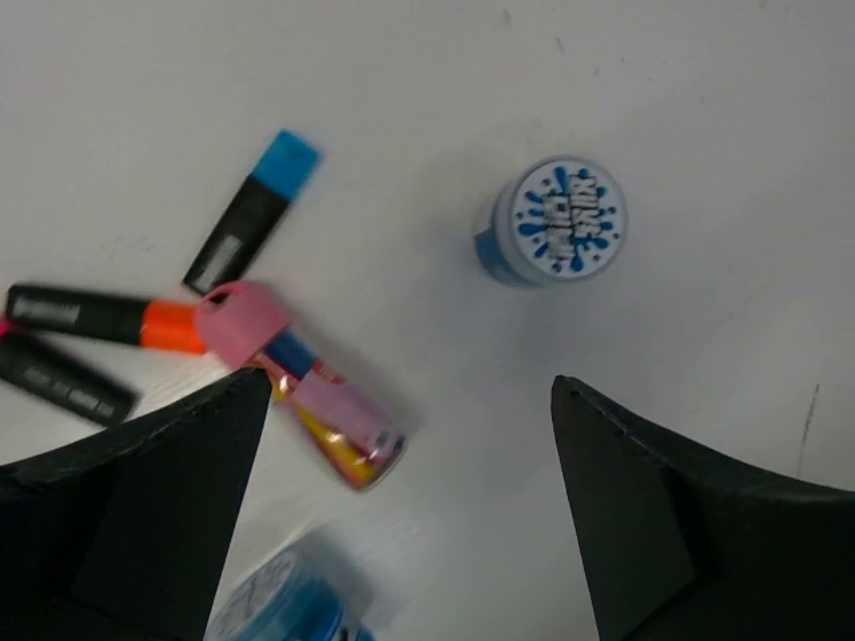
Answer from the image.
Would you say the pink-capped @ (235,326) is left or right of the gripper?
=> Left.
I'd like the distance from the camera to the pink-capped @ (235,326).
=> 11 in.
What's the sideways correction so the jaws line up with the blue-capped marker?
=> 3 in to the left.
